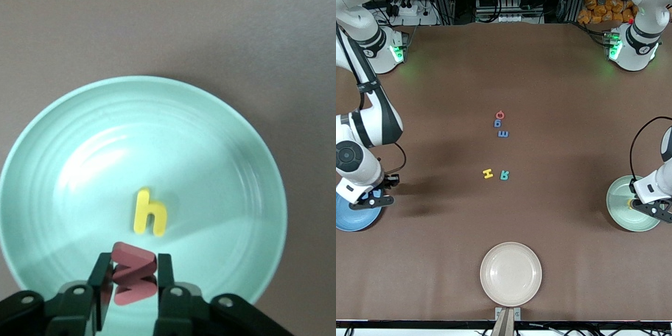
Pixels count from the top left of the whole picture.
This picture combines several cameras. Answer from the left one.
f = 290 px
**Please report the distance between the lens and the green plate @ (26, 175). Reply in plain English.**
From the viewpoint of this photo, the green plate @ (26, 175) is 199 mm away.

**Camera-to-pixel (228, 101) range? Reply in plain English.**
The depth at pixel (228, 101) is 208 mm.

**distance camera pixel (322, 80)
Reply in plain English.**
The camera sees pixel (322, 80) at a depth of 207 mm.

**What distance is pixel (101, 73) from the camera at? Reply in plain English.**
The estimated depth of pixel (101, 73) from the camera is 201 mm.

**what depth is pixel (83, 58) at
Reply in plain English.**
The depth of pixel (83, 58) is 199 mm.

**Tell me the distance from the camera to pixel (215, 89). Reply in plain English.**
Relative to the camera, pixel (215, 89) sits at a depth of 206 mm.

**Say the depth of pixel (33, 88). Reply in plain English.**
The depth of pixel (33, 88) is 202 mm.

**does pixel (246, 246) exceed 400 mm in distance from the camera
Yes or no?**
No.

